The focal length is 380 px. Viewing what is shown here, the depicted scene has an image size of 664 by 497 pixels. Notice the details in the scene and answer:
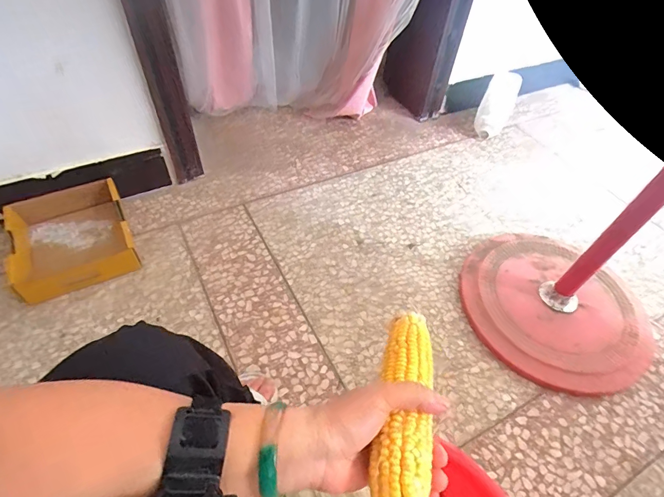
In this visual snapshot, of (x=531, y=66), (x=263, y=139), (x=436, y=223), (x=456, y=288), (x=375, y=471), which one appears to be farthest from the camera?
(x=531, y=66)

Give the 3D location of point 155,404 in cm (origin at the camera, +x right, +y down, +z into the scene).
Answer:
(-11.6, 10.2, 25.2)

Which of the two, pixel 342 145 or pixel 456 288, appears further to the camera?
pixel 342 145

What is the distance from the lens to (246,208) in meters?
1.018

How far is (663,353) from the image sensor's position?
2.702ft

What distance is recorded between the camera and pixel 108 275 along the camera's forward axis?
84.7 centimetres

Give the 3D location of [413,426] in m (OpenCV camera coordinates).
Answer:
(0.061, 0.132, 0.286)

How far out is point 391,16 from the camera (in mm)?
1005

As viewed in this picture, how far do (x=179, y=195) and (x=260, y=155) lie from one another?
26.3 cm

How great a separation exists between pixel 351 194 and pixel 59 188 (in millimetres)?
712

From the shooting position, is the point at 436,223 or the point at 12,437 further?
the point at 436,223

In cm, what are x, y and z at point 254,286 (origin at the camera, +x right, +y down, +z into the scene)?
(-17.6, 8.7, 87.0)

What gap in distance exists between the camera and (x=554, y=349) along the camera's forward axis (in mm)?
798

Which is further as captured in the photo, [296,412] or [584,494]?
[584,494]

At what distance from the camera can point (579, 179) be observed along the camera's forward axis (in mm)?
1172

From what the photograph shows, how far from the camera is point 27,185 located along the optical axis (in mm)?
863

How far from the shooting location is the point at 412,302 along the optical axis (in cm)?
87.3

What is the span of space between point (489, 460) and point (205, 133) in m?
1.051

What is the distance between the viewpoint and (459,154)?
1210 mm

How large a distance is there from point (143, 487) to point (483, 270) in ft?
2.681

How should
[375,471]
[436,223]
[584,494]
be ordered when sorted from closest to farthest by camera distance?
[375,471] → [584,494] → [436,223]

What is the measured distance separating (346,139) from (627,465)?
102.6 centimetres

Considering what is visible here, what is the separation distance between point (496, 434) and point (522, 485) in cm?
8.5
